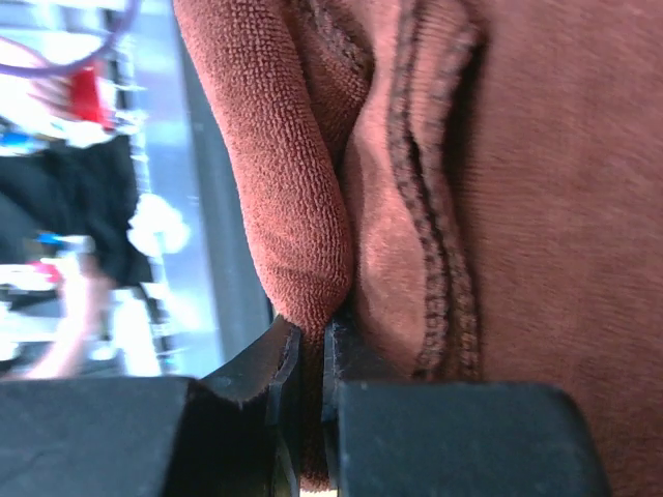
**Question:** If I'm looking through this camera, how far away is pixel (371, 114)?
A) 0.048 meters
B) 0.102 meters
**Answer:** B

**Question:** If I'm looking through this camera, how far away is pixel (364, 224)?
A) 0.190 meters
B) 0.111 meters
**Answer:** B

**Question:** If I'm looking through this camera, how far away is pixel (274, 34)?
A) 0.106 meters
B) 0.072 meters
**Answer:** A

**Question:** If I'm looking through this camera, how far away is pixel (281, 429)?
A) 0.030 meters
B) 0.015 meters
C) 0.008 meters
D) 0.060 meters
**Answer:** D

